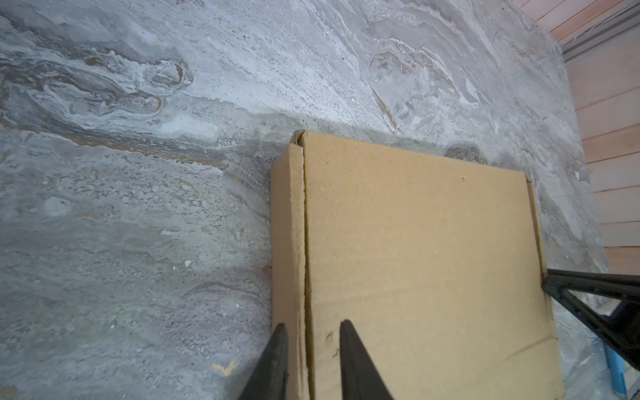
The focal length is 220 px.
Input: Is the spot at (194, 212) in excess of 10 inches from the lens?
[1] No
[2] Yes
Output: 1
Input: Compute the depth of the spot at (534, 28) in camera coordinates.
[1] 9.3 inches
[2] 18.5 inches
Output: 2
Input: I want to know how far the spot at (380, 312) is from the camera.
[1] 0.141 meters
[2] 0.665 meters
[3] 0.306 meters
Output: 1
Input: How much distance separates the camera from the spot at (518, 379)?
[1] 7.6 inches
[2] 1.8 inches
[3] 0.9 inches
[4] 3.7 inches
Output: 1
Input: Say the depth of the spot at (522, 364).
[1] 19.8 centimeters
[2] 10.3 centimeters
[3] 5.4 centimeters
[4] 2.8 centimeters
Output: 1
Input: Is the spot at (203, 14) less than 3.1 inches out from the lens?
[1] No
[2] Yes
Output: 1
